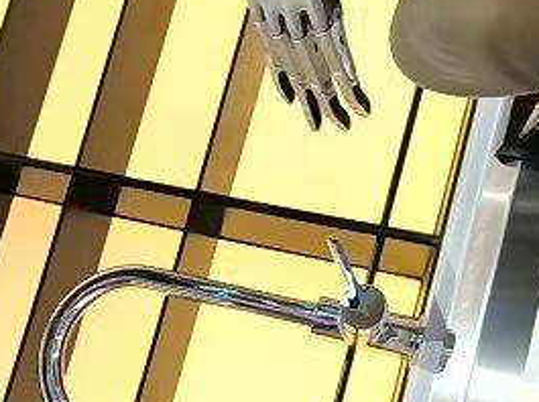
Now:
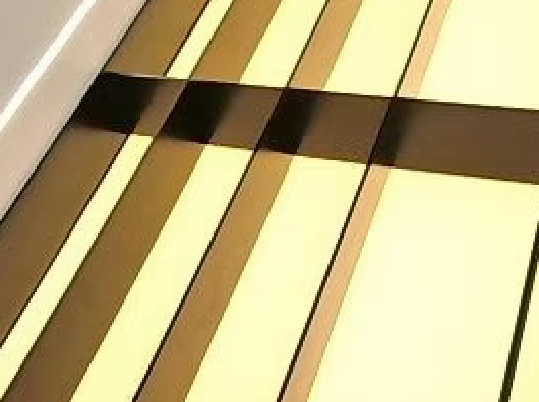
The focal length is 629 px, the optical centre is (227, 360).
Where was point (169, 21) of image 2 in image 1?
out of view
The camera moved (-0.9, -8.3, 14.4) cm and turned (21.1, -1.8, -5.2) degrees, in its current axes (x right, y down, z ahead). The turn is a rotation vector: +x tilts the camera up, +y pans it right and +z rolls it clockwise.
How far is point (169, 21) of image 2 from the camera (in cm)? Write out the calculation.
Same point in image 1: out of view, so can't triangulate
Depth by eye ≈ 103.2 cm
